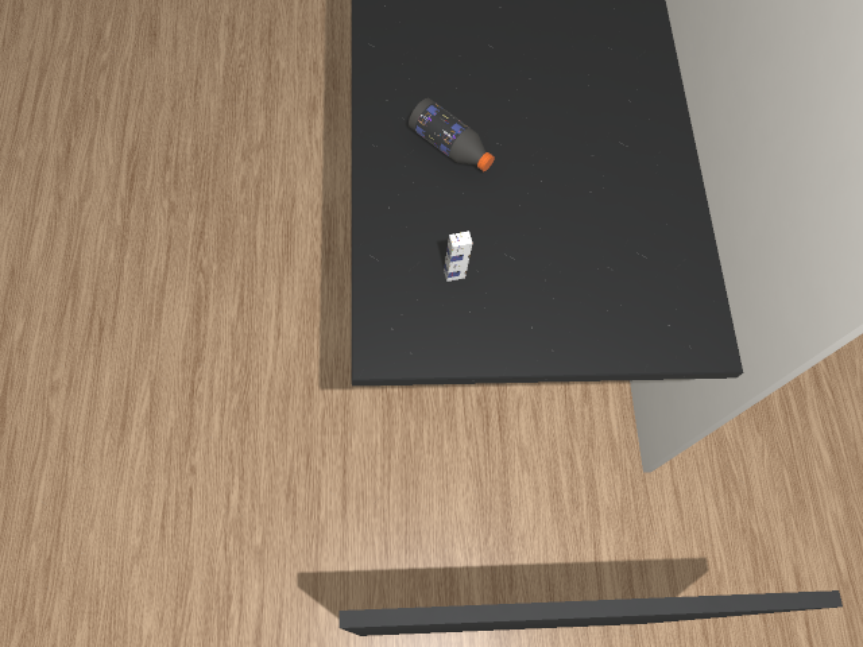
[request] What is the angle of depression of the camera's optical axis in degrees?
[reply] 67 deg
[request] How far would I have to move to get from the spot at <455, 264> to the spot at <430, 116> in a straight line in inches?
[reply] 11.1 inches
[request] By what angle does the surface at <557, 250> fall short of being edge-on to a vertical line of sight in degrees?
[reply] 90 deg
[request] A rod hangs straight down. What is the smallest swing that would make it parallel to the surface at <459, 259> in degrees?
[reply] 0 deg
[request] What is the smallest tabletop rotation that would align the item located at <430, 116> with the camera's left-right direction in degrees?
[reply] 41 deg
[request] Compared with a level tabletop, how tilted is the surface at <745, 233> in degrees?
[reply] 90 deg
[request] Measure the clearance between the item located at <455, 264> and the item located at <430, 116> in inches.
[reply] 6.8 inches
